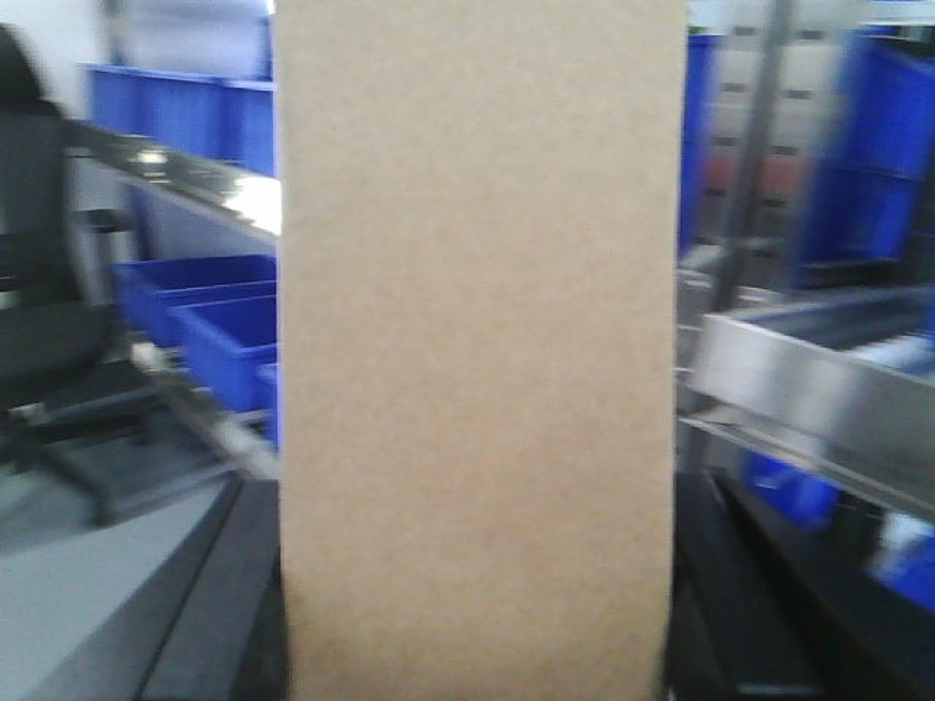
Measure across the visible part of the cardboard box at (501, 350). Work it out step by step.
Real size ≈ 4.8 cm
Edge pixels: (281, 350), (672, 350)
Size in the image = 672 - 281 = 391 px
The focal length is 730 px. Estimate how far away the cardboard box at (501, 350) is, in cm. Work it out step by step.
Distance from the camera = focal length × real size / size in the image = 730 × 4.8 / 391 = 9.0 cm
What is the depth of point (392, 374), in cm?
8.8
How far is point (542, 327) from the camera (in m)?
0.087
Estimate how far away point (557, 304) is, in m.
0.087
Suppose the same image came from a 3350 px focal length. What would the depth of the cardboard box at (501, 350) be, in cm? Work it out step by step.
Distance from the camera = focal length × real size / size in the image = 3350 × 4.8 / 391 = 41.1 cm
